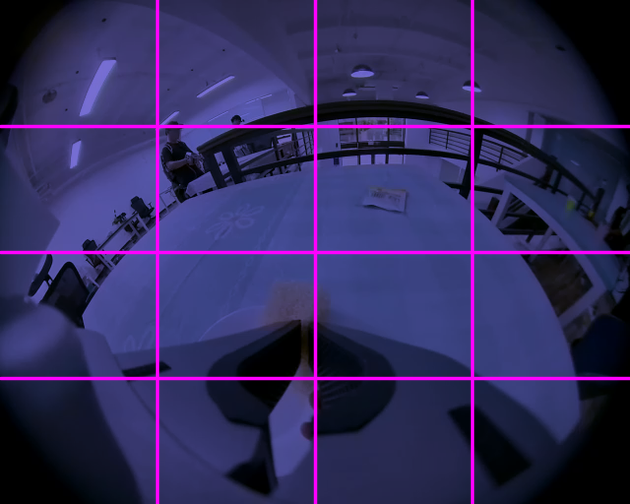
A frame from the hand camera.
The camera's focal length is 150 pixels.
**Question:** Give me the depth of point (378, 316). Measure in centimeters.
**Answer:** around 12.8 cm

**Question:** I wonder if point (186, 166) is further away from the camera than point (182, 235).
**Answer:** yep

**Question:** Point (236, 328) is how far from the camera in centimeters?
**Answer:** around 13.4 cm

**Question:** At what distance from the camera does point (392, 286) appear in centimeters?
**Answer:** around 14.7 cm

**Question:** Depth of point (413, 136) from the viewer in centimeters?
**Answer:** around 403.8 cm

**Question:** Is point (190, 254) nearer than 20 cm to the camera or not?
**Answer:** nope

